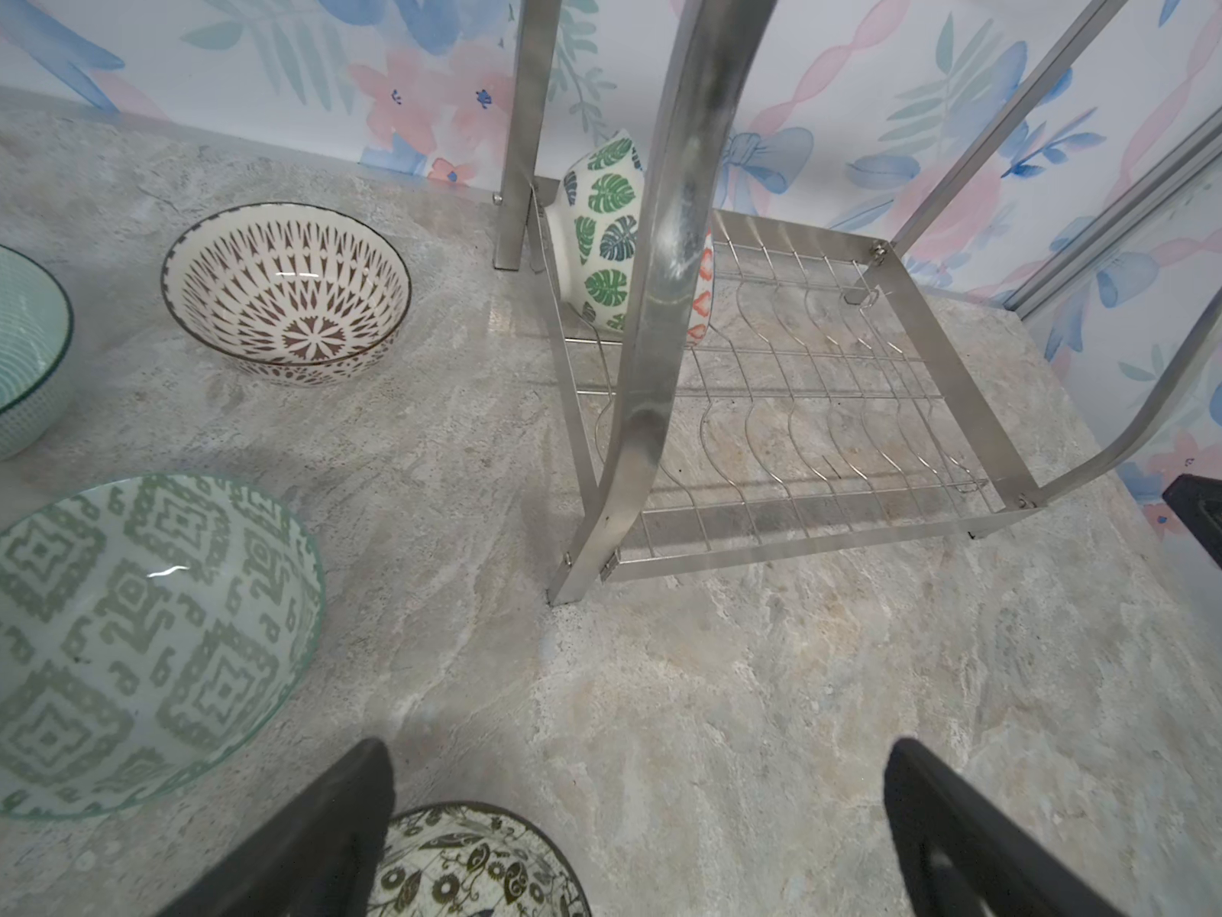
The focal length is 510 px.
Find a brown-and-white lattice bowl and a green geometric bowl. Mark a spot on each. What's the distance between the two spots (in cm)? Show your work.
Brown-and-white lattice bowl: at (288, 293), depth ≈ 31.9 cm
Green geometric bowl: at (105, 643), depth ≈ 21.8 cm
Difference in the image plane ≈ 17.1 cm
Depth difference = 31.9 - 21.8 = 10.1 cm
Distance = √(difference in the image plane² + depth difference²) = √(17.1² + 10.1²) = 19.9 cm
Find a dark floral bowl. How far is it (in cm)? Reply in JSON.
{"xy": [470, 866], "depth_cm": 22.2}
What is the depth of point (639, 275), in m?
0.16
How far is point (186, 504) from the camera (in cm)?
22.5
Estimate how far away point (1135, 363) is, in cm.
63.5
